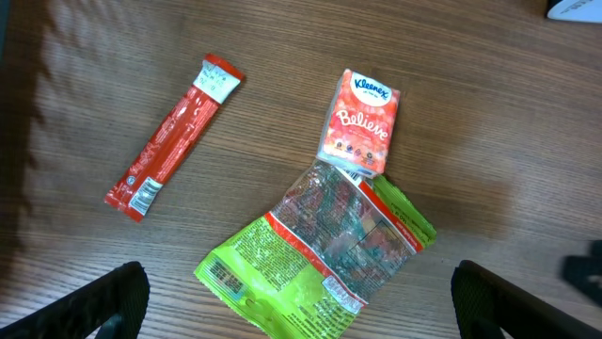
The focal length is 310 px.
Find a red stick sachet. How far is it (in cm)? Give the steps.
Pixel: (130, 196)
Opposite edges: (121, 210), (227, 62)
Apparent size = sqrt((227 - 121)**2 + (210 - 62)**2) = 182 px
Actual size ~ 15.1 cm
Depth = focal length * actual size / apparent size = 310 * 15.1 / 182 = 25.7 cm
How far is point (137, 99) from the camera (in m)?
0.250
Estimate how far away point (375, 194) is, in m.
0.260
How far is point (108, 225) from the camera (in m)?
0.259
